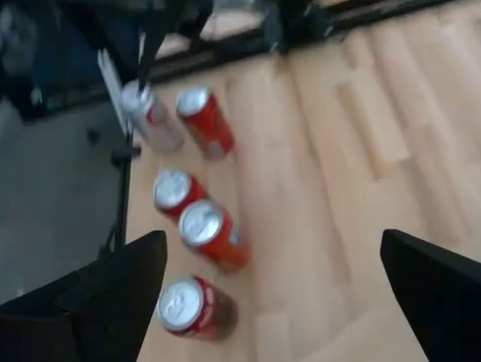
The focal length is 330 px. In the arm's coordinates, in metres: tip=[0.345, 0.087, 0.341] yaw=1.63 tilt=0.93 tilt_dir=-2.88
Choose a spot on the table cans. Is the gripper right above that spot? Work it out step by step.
Table cans: at (209, 234)
Spot straight below the gripper: (328, 344)
Gap right in the picture ≈ -0.115 m
Gap up in the picture ≈ 0.105 m
Picture right, in the arm's axes = (cos(yaw), sin(yaw)) = (cos(1.63), sin(1.63)) = (-0.059, 0.998)
Picture up, in the arm's axes = (-sin(yaw), cos(yaw)) = (-0.998, -0.059)
Move = gap right × picture right + gap up × picture up = -0.115 × (-0.059, 0.998) + 0.105 × (-0.998, -0.059) = (-0.098, -0.121) m
Target = tip + move = (0.345, 0.087) + (-0.098, -0.121) = (0.247, -0.034) m
Length of the move = √((-0.098)² + (-0.121)²) = 0.156 m
Lined up (within 0.02 m)? 0.156 ≥ 0.02, so no
